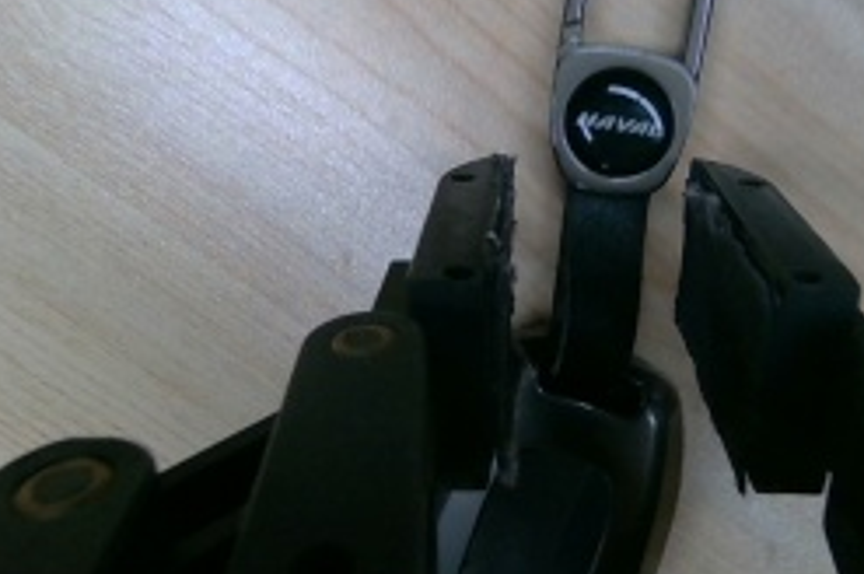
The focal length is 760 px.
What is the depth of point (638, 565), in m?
0.096
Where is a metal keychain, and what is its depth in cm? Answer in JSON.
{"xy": [624, 85], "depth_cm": 9.1}
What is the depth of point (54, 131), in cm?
12.2
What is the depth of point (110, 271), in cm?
12.6
